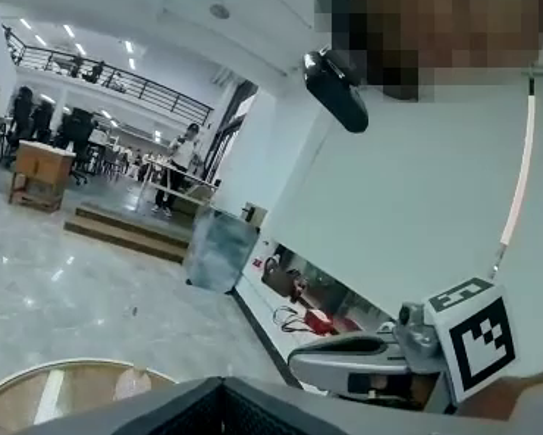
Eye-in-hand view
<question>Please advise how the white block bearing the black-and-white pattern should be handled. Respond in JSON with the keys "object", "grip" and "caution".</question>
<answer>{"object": "white block with black-and-white pattern", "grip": "hold gently by the edges", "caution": "avoid covering, scratching or bending the printed pattern"}</answer>
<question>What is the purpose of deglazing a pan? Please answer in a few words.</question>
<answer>To loosen browned bits for a sauce.</answer>
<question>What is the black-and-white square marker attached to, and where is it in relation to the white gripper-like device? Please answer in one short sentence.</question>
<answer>The marker is on a white cube-shaped block, which is next to the white gripper-like device.</answer>
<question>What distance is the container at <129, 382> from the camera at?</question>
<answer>1.0 feet</answer>
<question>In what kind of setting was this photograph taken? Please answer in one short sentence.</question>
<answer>It was taken in a spacious indoor room with a shiny tiled floor and a railed upper level.</answer>
